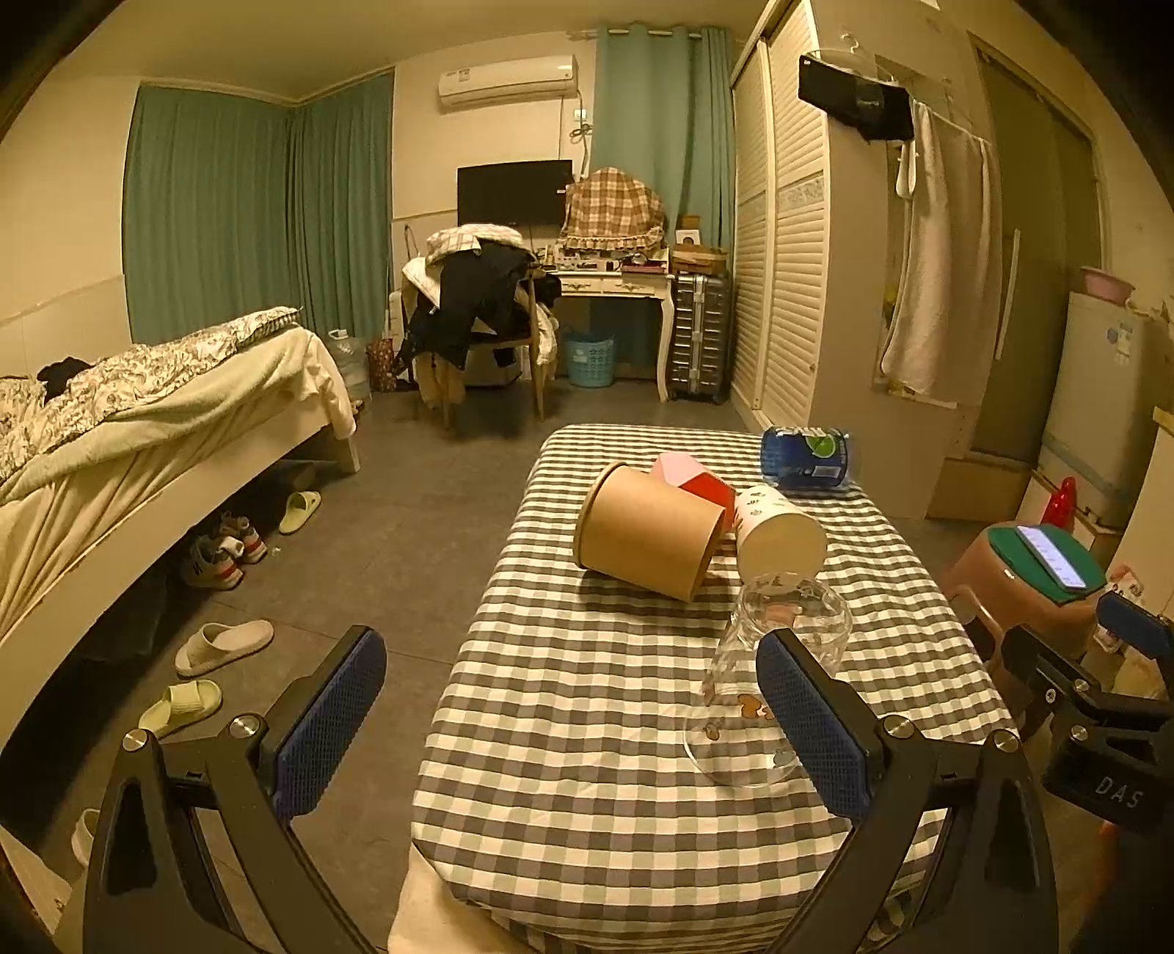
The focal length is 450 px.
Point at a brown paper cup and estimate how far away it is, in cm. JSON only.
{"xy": [642, 531], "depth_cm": 29.4}
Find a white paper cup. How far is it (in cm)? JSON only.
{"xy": [776, 534], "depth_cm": 29.9}
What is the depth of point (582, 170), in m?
2.198
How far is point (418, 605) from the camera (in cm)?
104.2
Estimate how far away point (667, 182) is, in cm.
215.1
